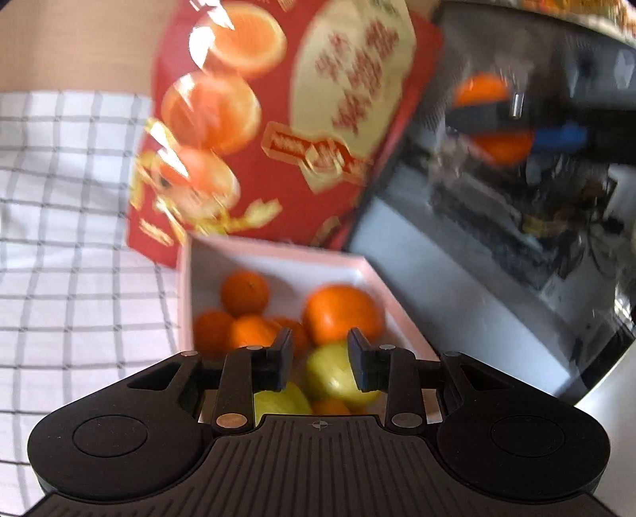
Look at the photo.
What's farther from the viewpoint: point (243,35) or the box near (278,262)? The box near (278,262)
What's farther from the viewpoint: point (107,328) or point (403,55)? Point (403,55)
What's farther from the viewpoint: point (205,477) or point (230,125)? Point (230,125)
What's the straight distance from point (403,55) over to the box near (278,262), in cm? 25.4 cm
